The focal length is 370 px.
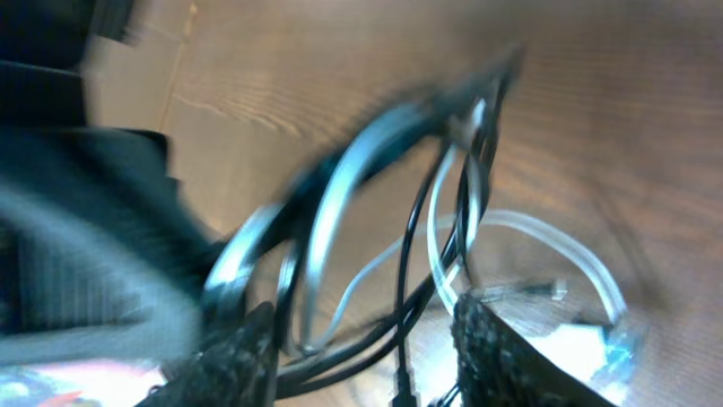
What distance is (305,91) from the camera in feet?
1.644

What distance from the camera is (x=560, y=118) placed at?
28.2cm

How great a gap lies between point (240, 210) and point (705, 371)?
528 millimetres

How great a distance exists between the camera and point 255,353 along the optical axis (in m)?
0.082

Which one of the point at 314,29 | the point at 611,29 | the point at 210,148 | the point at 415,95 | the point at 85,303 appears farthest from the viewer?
the point at 210,148

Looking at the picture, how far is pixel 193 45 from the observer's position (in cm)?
78.5

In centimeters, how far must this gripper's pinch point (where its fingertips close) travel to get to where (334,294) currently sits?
32.2

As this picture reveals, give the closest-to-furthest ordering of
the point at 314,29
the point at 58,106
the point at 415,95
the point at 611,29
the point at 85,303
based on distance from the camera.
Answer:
the point at 85,303 < the point at 58,106 < the point at 611,29 < the point at 415,95 < the point at 314,29

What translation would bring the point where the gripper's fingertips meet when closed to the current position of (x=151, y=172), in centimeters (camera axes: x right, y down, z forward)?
(-6.3, -4.4, 1.8)

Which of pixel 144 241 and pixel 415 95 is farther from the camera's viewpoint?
pixel 415 95

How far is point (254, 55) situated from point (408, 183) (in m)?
0.397

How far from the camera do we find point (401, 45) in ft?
1.311

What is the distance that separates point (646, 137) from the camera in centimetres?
24.5

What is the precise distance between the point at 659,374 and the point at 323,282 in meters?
0.301

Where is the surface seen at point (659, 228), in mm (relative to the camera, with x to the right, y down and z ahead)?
(194, 17, 234)

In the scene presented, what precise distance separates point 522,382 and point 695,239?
0.237 meters

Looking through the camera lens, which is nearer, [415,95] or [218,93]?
[415,95]

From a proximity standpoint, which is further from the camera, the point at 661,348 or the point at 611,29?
the point at 611,29

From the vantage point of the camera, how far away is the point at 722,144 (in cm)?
22.1

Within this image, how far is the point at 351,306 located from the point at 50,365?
31.7 cm

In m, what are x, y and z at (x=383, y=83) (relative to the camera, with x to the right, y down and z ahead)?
(0.028, -0.132, 0.409)

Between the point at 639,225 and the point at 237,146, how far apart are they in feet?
1.747

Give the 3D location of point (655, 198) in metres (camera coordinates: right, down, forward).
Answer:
(0.194, -0.002, 0.237)

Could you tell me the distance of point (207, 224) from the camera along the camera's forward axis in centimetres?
62.4

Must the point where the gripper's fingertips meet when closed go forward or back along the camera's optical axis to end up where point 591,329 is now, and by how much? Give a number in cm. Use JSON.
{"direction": "forward", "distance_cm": 15.4}

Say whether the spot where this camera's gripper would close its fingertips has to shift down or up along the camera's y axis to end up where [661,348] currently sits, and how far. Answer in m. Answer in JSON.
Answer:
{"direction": "down", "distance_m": 0.056}

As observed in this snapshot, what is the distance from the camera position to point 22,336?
9.0 cm
